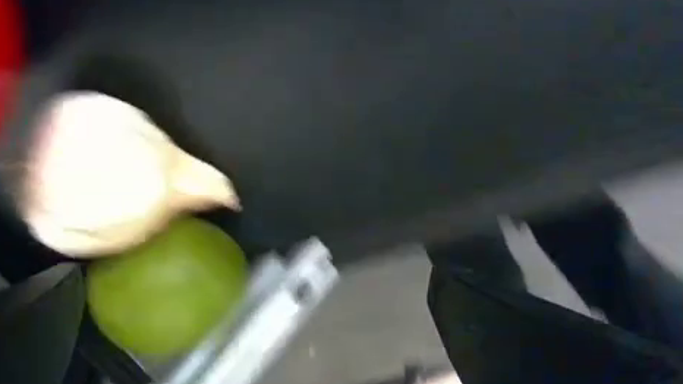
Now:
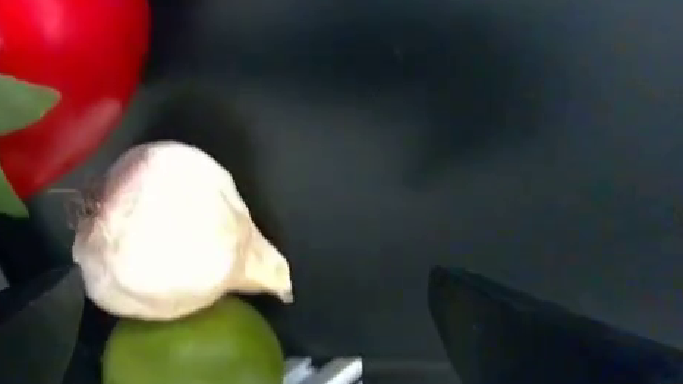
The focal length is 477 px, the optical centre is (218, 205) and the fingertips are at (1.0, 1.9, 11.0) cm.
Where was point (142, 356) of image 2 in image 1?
[117, 285]
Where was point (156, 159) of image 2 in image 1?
[63, 111]
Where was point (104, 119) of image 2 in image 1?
out of view
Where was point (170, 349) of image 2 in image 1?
[140, 273]
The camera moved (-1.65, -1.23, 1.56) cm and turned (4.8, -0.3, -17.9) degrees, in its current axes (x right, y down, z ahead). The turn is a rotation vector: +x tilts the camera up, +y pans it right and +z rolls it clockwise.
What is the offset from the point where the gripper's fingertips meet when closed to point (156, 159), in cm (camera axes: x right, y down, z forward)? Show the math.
In image 1: (63, 111)
Lens distortion: small
Corrected for the turn = (63, 111) rotated by (-4.8, 0.3, 17.9) degrees = (98, 110)
Shift in x = 98 - 156 = -58 px
Pixels from centre = 98 - 218 = -120 px
Depth = (focal length · move right - pixels from centre · move ahead) / shift = (477 · (-1.65) - (-120) · 1.56) / (-58) = (-787.05 - (-187.2)) / (-58) = -599.85 / (-58) = 10.3 cm
Right of the camera = (x - centre x) · depth / focal length = (156 - 218) · 10.3 / 477 = -1.3 cm
Down from the camera = (y - centre y) · depth / focal length = (159 - 205) · 10.3 / 477 = -1.0 cm
Offset = (right, down, depth) - fingertips = (-1.3, -1.0, 10.3) - (1.0, 1.9, 11.0) = (-2.3, -2.9, -0.7) cm
If I closed now, would that point be between the fingertips? no
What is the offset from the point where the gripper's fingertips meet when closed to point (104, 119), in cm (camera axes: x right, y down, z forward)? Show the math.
In image 1: out of view, so can't triangulate
Estimated depth ≈ 9.2 cm
Right of the camera = (x - centre x) · depth / focal length = (104 - 218) · 9.2 / 477 = -2.2 cm
Down from the camera = (y - centre y) · depth / focal length = (119 - 205) · 9.2 / 477 = -1.7 cm
Offset = (right, down, depth) - fingertips = (-2.2, -1.7, 9.2) - (1.0, 1.9, 11.0) = (-3.2, -3.6, -1.8) cm
If I closed now, would that point be between the fingertips? no
